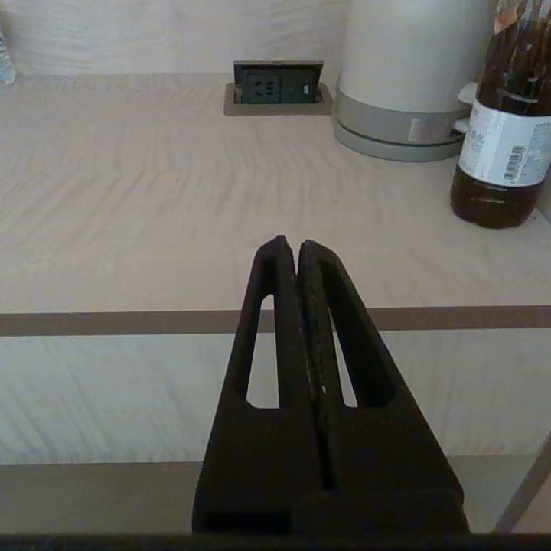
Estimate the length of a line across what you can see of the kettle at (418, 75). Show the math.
Actual span ≈ 11.9 cm
Endpoints: (341, 63), (467, 84)
Apparent span = √((467 - 341)² + (84 - 63)²) = 128 px
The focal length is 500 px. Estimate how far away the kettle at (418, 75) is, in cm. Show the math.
Distance = focal length × actual span / apparent span = 500 × 11.9 / 128 = 46.5 cm
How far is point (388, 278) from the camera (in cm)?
33.2
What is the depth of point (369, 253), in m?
0.355
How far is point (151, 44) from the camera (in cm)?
68.7
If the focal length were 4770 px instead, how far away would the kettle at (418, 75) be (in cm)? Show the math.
Distance = focal length × actual span / apparent span = 4770 × 11.9 / 128 = 443.5 cm
